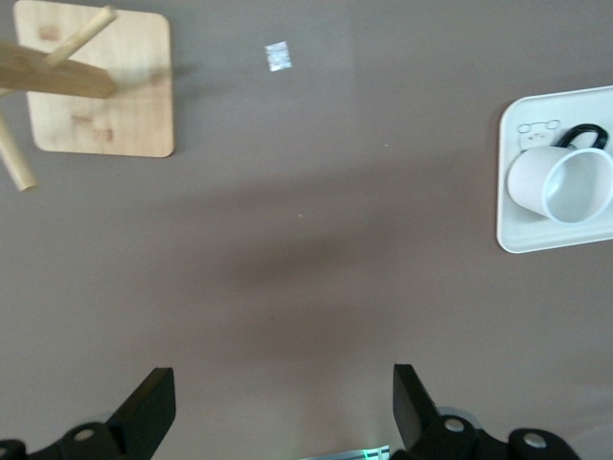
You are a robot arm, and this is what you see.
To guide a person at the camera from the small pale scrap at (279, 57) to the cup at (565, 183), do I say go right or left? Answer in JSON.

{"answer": "right"}

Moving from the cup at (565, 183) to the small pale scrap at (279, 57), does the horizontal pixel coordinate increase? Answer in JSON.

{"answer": "no"}

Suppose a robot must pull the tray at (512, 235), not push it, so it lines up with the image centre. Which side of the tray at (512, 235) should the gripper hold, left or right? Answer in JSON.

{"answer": "left"}

